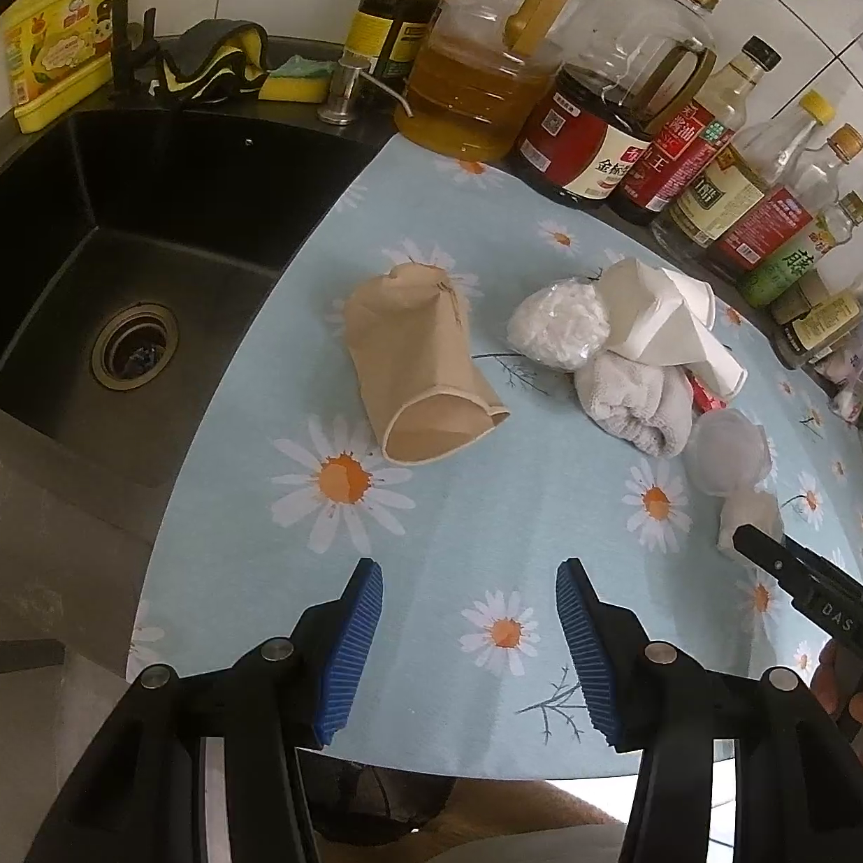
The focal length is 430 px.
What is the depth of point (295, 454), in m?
0.18
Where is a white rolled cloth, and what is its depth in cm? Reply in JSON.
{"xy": [638, 408], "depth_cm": 22.4}
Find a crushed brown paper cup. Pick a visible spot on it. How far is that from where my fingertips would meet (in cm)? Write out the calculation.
Where the fingertips would meet: at (471, 575), depth: about 13.1 cm
Crushed brown paper cup: at (421, 372), depth: about 15.2 cm
Forward = object depth - fingertip depth = 15.2 - 13.1 = 2.1 cm
Right of the fingertips: about -1.8 cm
Down from the fingertips: about -6.7 cm
Distance = sqrt(forward^2 + right^2 + down^2) = sqrt(2.1^2 + (-1.8)^2 + (-6.7)^2) = 7.2 cm
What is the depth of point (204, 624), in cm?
14.7
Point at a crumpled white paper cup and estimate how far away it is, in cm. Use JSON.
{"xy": [659, 323], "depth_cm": 20.3}
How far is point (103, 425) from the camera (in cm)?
30.1
